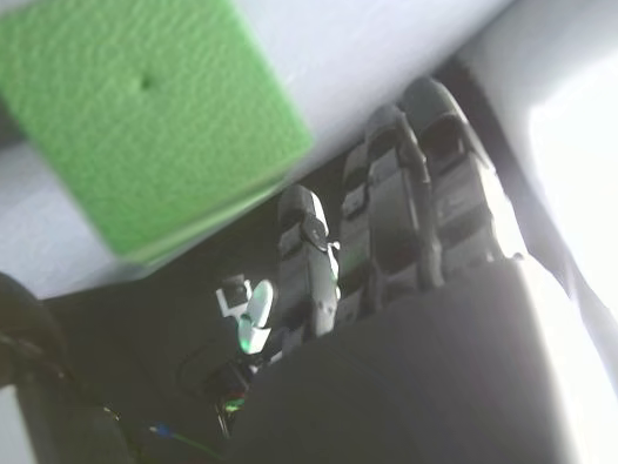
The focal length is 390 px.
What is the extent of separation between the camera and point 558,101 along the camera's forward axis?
0.438 meters

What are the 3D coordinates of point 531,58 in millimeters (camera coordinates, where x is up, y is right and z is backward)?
(196, 251, -434)

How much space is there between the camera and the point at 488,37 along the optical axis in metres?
0.464

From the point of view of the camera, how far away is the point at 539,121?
475mm

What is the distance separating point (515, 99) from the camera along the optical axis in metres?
0.487

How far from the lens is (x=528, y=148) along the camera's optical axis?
0.514m

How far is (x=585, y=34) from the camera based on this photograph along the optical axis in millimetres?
371

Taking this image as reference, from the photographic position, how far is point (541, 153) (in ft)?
1.641

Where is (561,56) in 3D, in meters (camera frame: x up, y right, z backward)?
(0.187, 0.268, -0.405)

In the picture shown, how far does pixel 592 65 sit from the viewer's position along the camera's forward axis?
381mm

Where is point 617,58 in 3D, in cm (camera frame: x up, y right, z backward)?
(16.9, 29.7, -35.9)

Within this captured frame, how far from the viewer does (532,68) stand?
0.441 m
